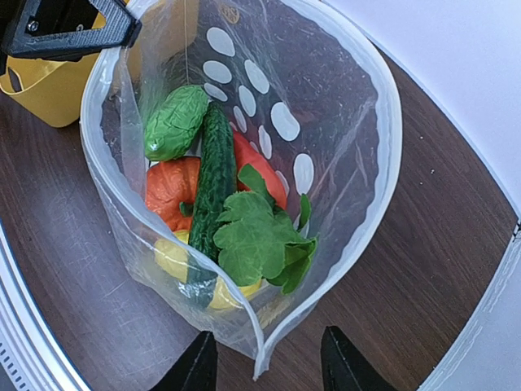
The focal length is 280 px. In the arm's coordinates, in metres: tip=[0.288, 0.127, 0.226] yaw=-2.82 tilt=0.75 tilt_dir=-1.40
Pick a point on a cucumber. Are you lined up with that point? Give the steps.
Cucumber: pixel (217, 171)
Going straight down, the gripper lands at: (243, 302)
Offset right in the picture ≈ -0.023 m
Offset up in the picture ≈ 0.092 m
Picture right, in the arm's axes = (cos(yaw), sin(yaw)) = (cos(-2.82), sin(-2.82)) = (-0.949, -0.316)
Picture up, in the arm's axes = (-sin(yaw), cos(yaw)) = (0.316, -0.949)
Move = offset right · picture right + offset up · picture up = -0.023 · (-0.949, -0.316) + 0.092 · (0.316, -0.949) = (0.051, -0.080) m
Target = tip + move = (0.288, 0.127) + (0.051, -0.080) = (0.339, 0.047) m
Distance to move = √(0.051² + (-0.080)²) = 0.095 m
Lined up (within 0.02 m)? 0.095 ≥ 0.02, so no
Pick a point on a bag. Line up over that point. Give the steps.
Bag: pixel (290, 40)
Going straight down, the gripper lands at: (243, 302)
Offset right in the picture ≈ 0.014 m
Offset up in the picture ≈ 0.139 m
Picture right, in the arm's axes = (cos(yaw), sin(yaw)) = (cos(-2.82), sin(-2.82)) = (-0.949, -0.316)
Picture up, in the arm's axes = (-sin(yaw), cos(yaw)) = (0.316, -0.949)
Move = offset right · picture right + offset up · picture up = 0.014 · (-0.949, -0.316) + 0.139 · (0.316, -0.949) = (0.031, -0.136) m
Target = tip + move = (0.288, 0.127) + (0.031, -0.136) = (0.319, -0.009) m
Distance to move = √(0.031² + (-0.136)²) = 0.139 m
Lined up before the move (within 0.02 m)? 0.139 ≥ 0.02, so no
